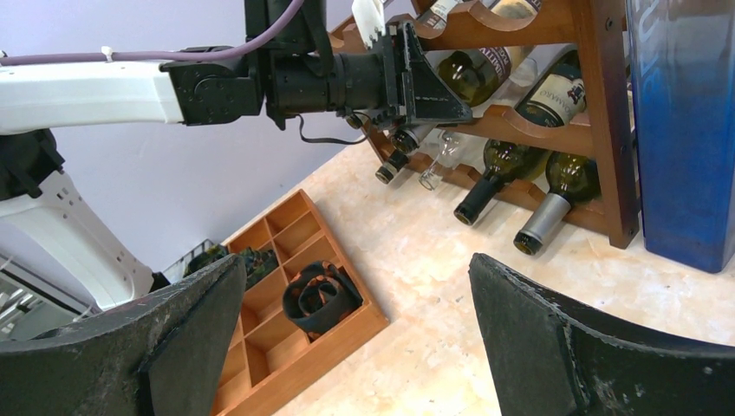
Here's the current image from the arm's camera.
- Determine whether pixel (x=627, y=158) is positioned farther from the camera than pixel (x=254, y=276). True or false?
- False.
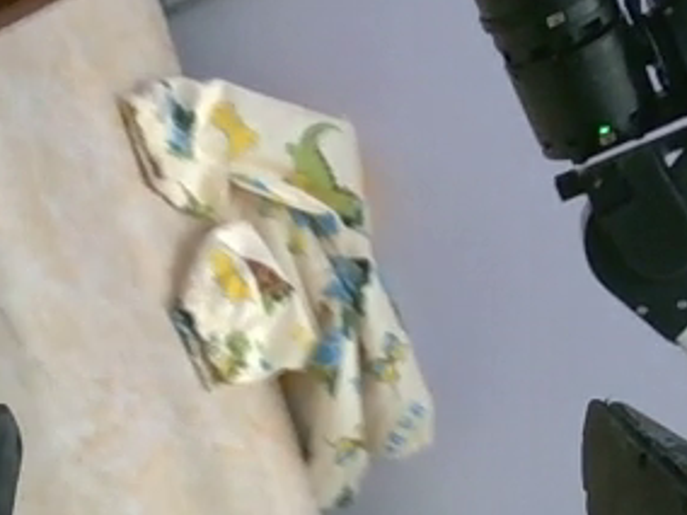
- Determine whether pixel (x=180, y=267) is positioned farther from the camera than pixel (x=550, y=194). True or false?
- False.
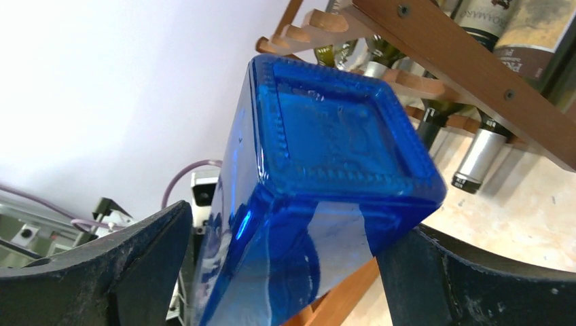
- Determine whether pixel (x=472, y=42) is positioned farther from the camera than pixel (x=344, y=123). True or false?
- True.
